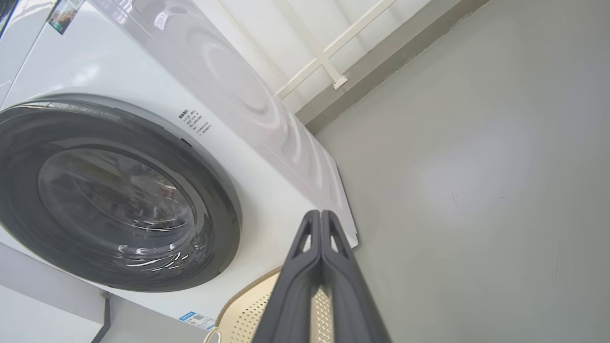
(1) how far between the surface at <338, 36> and the surface at <388, 84>
(in millimeters)
Solution: 319 millimetres.
(2) What's the distance to the surface at <557, 296> from the camera position? (in millimeters)
Solution: 341 millimetres.
(3) How far away does the surface at <338, 36> sit from the point where this was shot? (in millimeters)
Solution: 1186 millimetres.
